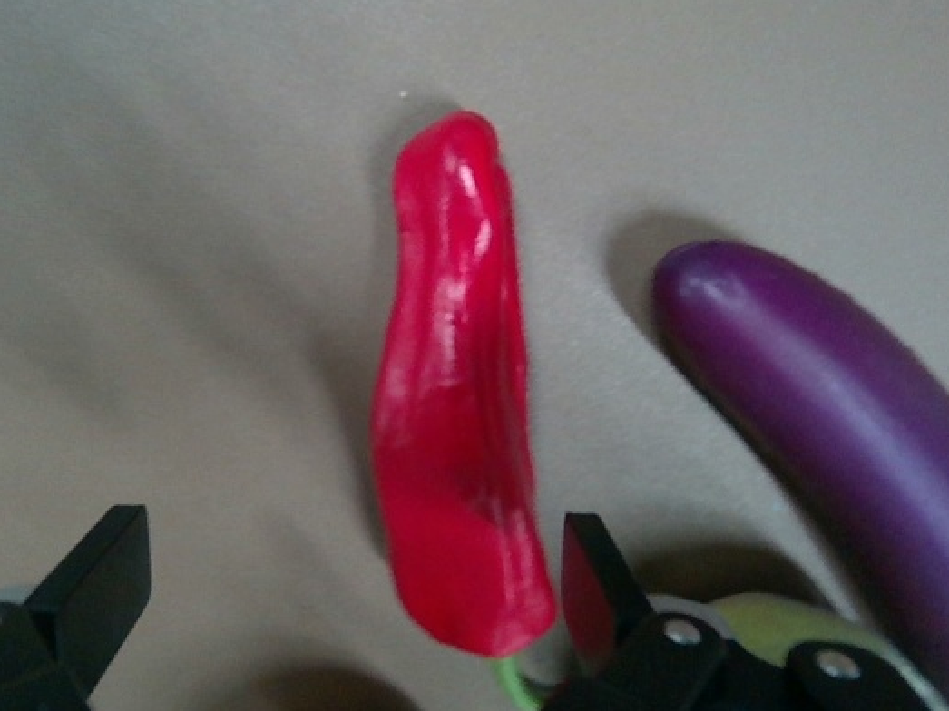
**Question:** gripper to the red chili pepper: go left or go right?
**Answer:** Right.

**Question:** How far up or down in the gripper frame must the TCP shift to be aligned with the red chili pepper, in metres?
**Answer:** 0.032m up.

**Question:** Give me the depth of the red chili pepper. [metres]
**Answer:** 0.160m.

